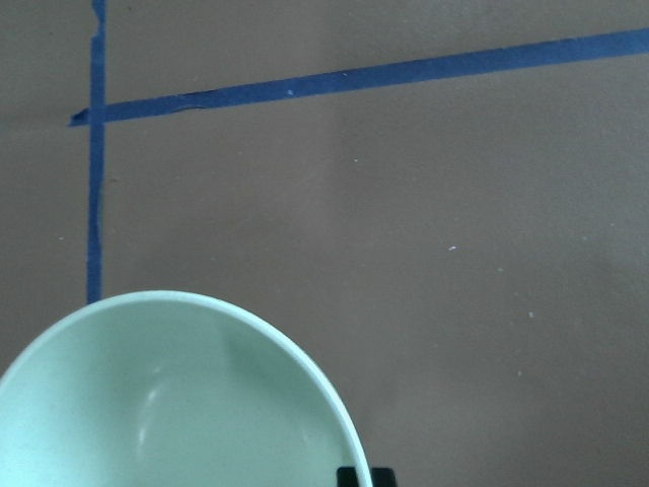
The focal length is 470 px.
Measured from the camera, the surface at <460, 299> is 200 mm away.
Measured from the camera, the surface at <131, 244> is 247 mm away.
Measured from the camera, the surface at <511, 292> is 196 mm away.
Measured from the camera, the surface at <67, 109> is 265 mm away.
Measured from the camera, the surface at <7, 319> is 266 mm away.
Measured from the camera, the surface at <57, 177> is 263 mm away.
